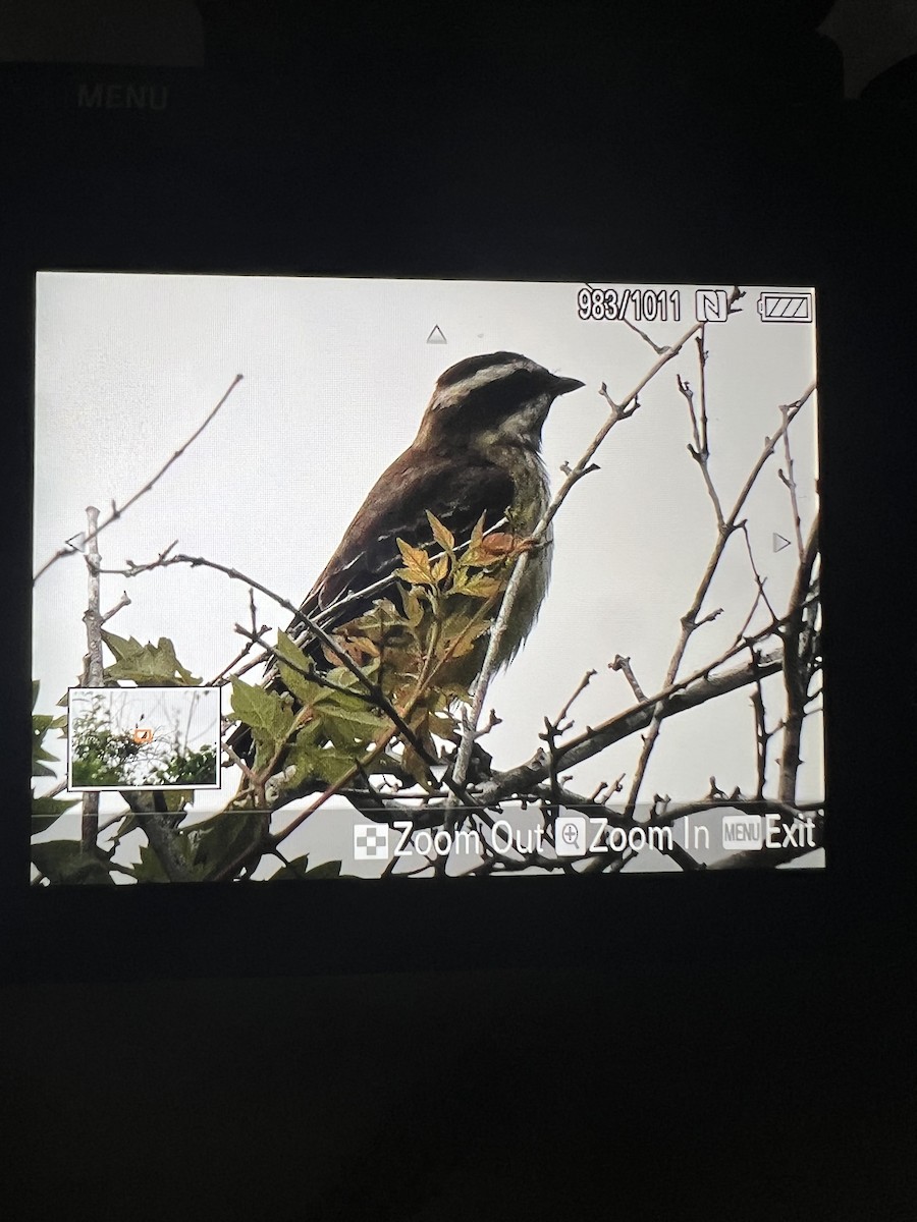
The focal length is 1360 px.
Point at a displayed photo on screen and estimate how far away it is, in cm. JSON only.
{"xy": [423, 581], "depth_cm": 11.2}
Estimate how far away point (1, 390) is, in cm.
11.1
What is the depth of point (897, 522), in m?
0.12
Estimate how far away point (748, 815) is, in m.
0.11
